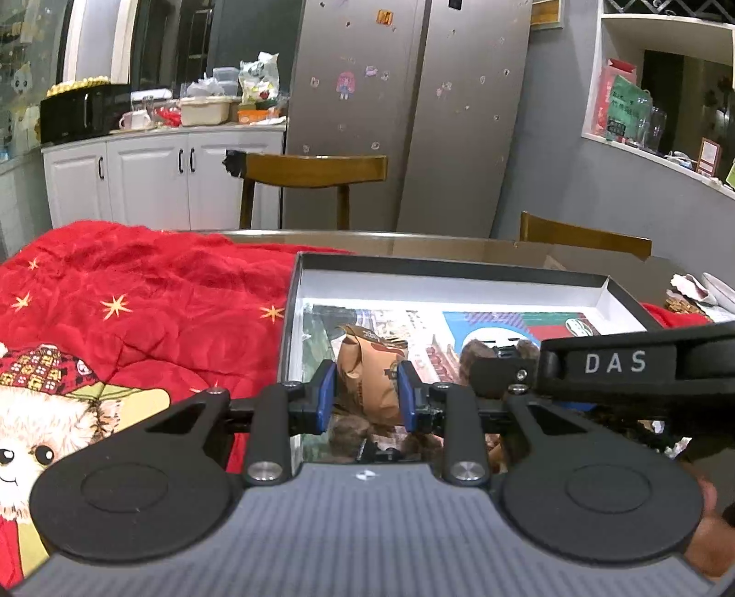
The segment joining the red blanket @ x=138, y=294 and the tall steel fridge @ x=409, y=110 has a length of 118.6 centimeters.
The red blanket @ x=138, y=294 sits 24.2 centimeters from the camera.
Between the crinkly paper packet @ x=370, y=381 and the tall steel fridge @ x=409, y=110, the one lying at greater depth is the tall steel fridge.
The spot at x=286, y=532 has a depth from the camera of 4.4 centimeters.
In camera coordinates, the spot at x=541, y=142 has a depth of 121.6 centimeters.
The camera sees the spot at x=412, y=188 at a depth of 131.4 centimeters.
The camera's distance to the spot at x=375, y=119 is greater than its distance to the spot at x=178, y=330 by 93.0 centimeters.
